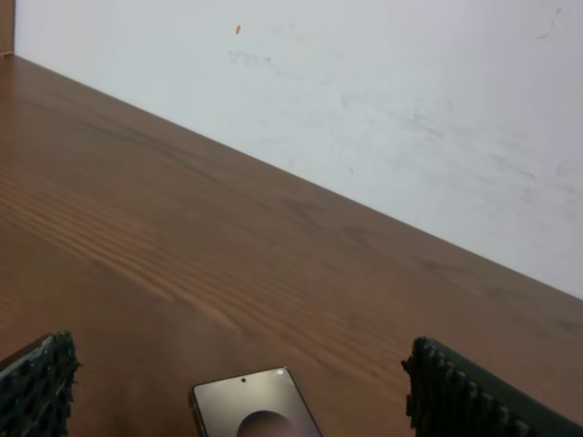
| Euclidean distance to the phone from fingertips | 0.182 m |
